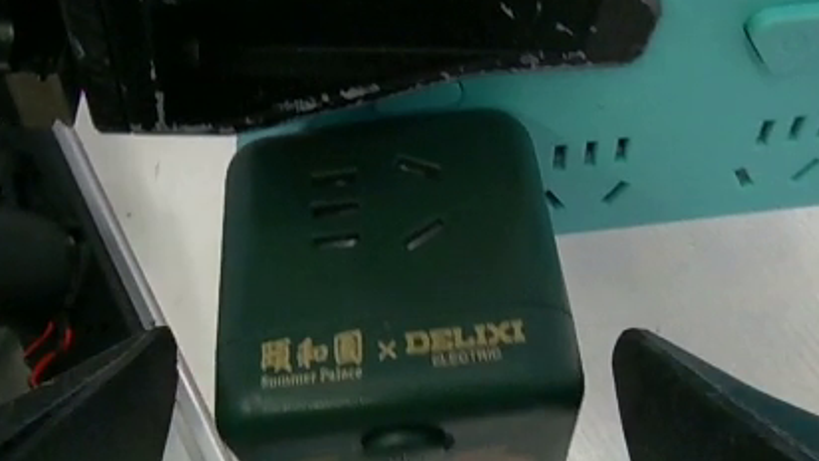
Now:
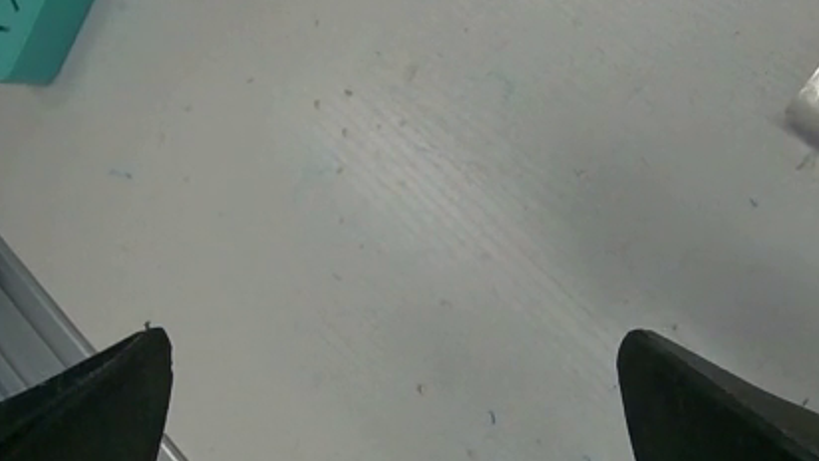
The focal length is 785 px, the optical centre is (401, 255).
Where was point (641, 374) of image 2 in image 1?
on the gripper
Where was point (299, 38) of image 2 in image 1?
hidden
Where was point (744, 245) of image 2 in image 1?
out of view
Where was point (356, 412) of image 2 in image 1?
out of view
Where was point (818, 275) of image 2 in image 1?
out of view
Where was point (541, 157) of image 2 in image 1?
out of view
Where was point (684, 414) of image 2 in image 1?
on the gripper
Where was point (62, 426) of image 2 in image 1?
on the gripper
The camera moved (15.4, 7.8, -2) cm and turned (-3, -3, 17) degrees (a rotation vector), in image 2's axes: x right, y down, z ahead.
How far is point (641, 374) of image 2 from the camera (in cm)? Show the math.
Match in image 1: it moves with the camera, so can't triangulate
Estimated depth ≈ 13.7 cm
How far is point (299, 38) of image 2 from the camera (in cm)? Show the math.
Match in image 1: hidden, so can't triangulate
Estimated depth ≈ 32.8 cm
